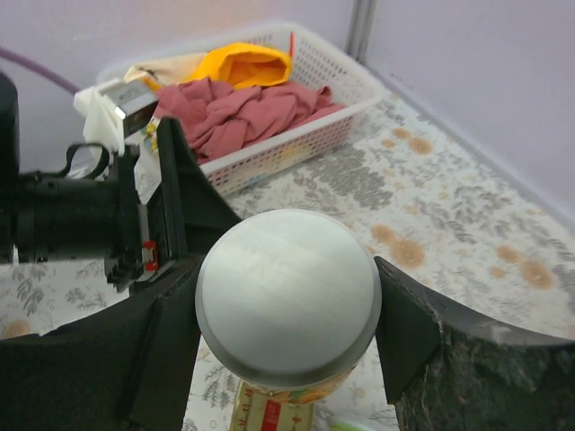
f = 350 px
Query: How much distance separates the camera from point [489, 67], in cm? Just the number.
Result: 53.3
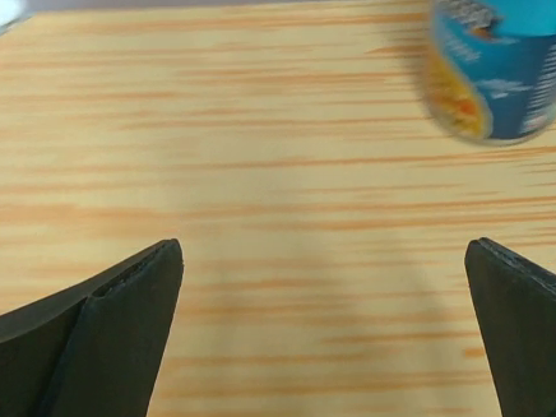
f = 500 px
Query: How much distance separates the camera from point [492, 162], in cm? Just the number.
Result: 27.5
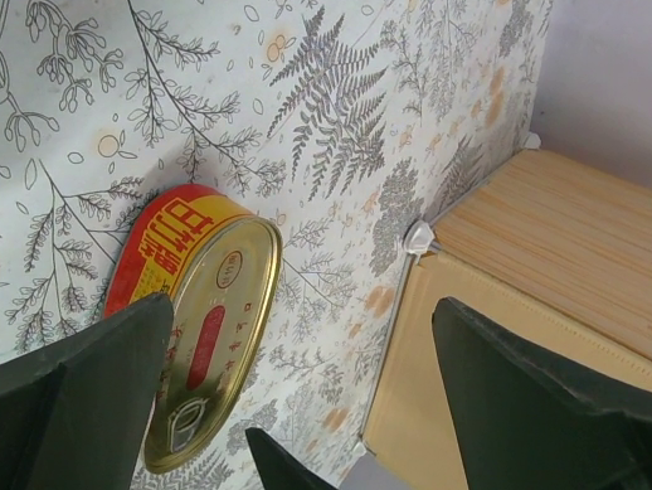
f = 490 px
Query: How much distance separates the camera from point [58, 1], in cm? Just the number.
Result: 15.0
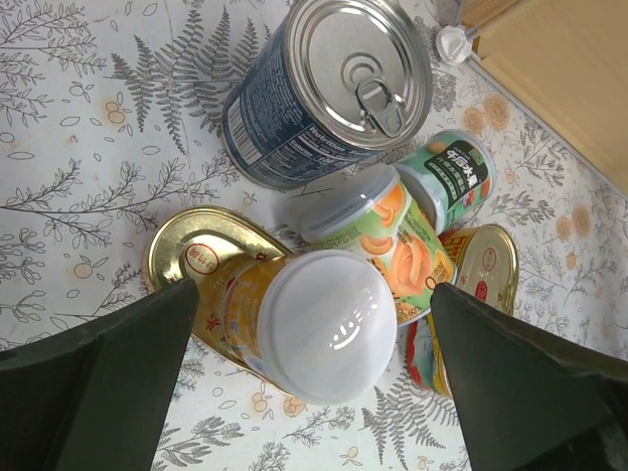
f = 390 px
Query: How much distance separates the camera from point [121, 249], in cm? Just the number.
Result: 23.1
